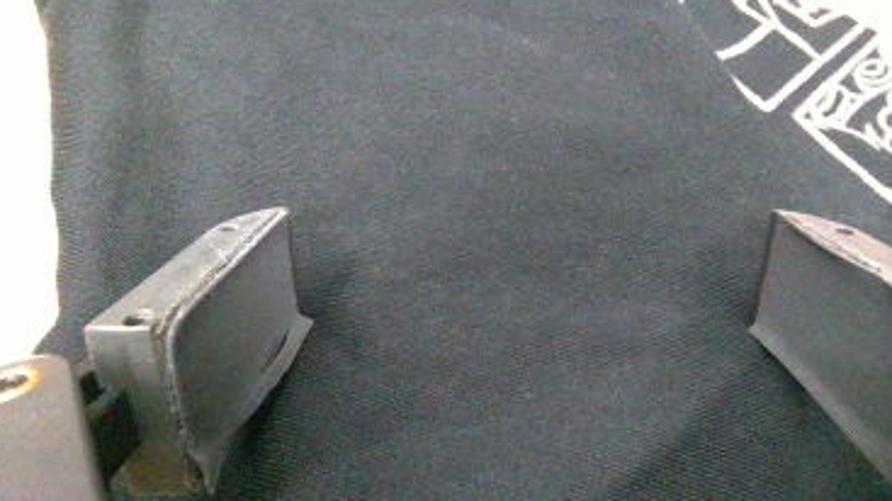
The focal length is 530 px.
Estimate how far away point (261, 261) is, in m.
0.079
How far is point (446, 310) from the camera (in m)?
0.090
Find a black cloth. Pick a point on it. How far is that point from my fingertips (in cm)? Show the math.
Where the fingertips would meet: pixel (526, 244), depth: about 11.4 cm
Black cloth: pixel (441, 81), depth: about 11.3 cm
Ahead = object depth - fingertip depth = 11.3 - 11.4 = -0.1 cm
Right of the fingertips: about -1.8 cm
Down from the fingertips: about -3.5 cm
Distance = sqrt(ahead^2 + right^2 + down^2) = sqrt((-0.1)^2 + (-1.8)^2 + (-3.5)^2) = 3.9 cm
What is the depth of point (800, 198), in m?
0.100
